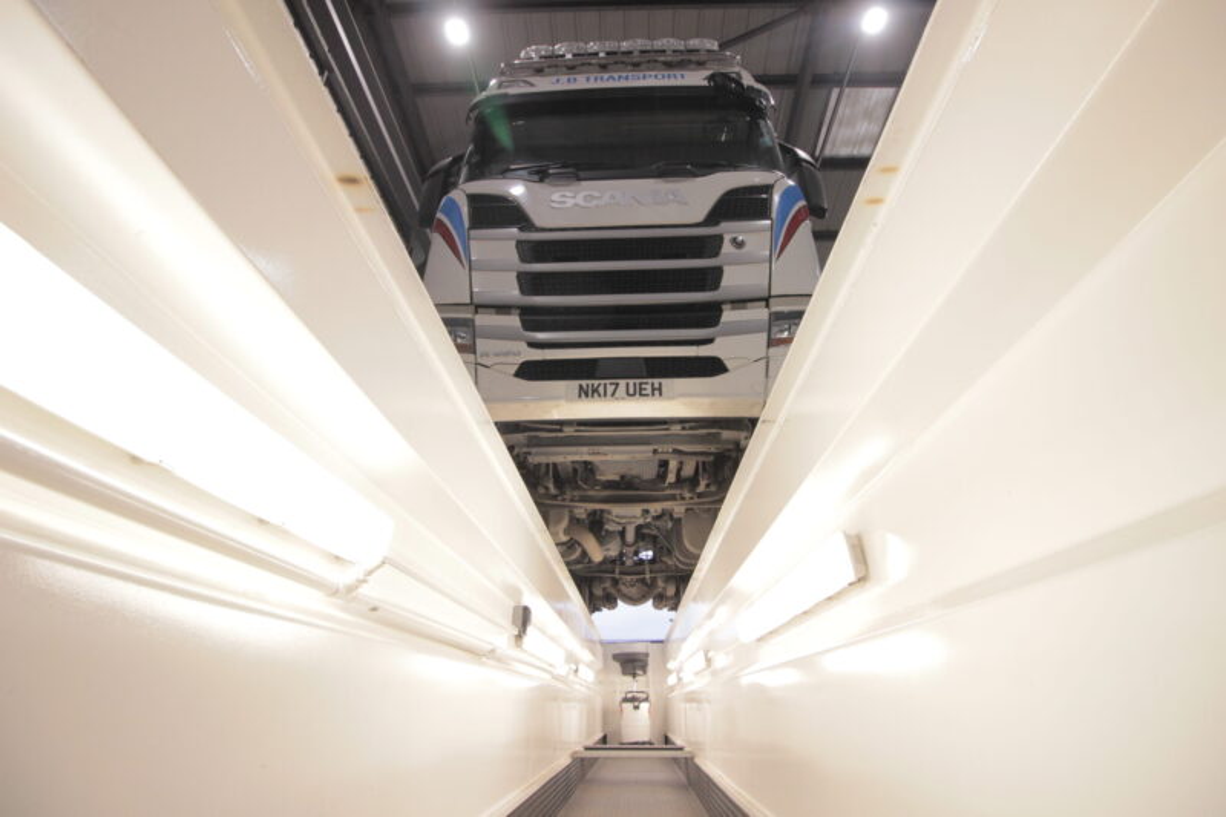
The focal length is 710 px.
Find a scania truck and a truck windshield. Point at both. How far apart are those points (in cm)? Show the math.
Scania truck: pixel (624, 288), depth ~ 411.0 cm
Truck windshield: pixel (619, 137), depth ~ 471.1 cm
Difference in the image plane ~ 110.6 cm
Depth difference = 471.1 - 411.0 = 60.1 cm
Distance = sqrt(difference in the image plane**2 + depth difference**2) = sqrt(110.6**2 + 60.1**2) = 125.9 cm
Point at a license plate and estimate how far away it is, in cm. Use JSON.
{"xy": [618, 390], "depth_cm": 387.3}
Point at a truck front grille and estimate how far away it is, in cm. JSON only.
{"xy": [621, 368], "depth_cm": 395.4}
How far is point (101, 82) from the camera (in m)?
1.45
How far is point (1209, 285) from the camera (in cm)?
145.7
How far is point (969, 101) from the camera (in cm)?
174.3
